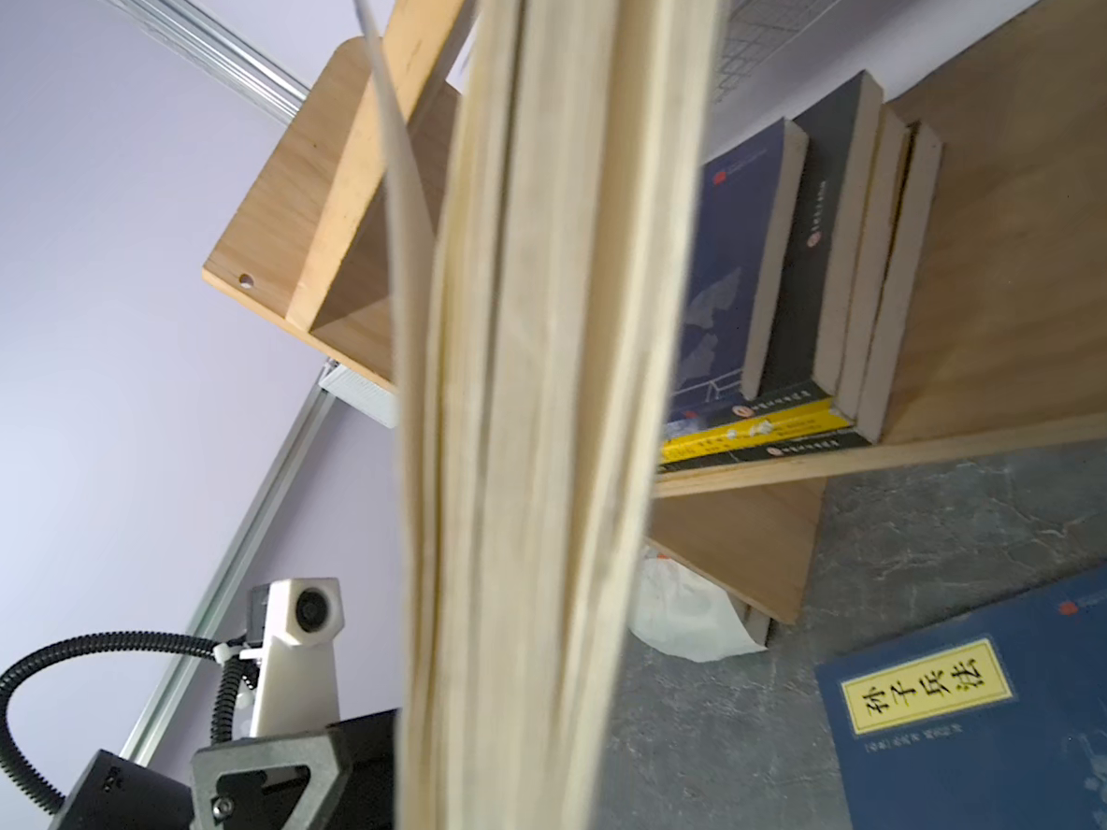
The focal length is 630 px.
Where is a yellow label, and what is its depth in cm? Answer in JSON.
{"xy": [954, 679], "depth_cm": 36.0}
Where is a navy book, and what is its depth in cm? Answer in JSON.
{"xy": [1053, 761], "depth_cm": 30.8}
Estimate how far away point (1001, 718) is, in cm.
33.3
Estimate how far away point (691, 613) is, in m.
0.513
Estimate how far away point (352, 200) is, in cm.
23.4
